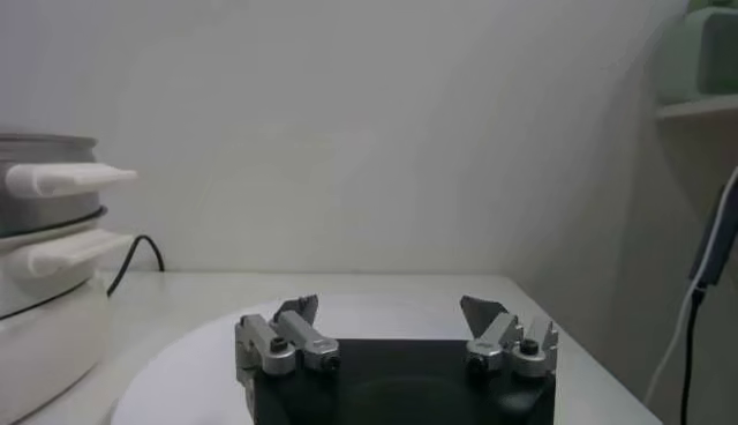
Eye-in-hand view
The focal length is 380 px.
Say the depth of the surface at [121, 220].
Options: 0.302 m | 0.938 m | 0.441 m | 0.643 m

0.643 m

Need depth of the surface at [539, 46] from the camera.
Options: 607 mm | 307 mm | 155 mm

607 mm

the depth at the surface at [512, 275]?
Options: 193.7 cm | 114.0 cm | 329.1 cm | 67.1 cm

67.1 cm

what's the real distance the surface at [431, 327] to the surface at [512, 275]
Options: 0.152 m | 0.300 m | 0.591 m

0.300 m

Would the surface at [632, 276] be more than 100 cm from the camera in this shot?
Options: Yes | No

No

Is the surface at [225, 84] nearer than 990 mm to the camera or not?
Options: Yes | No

Yes

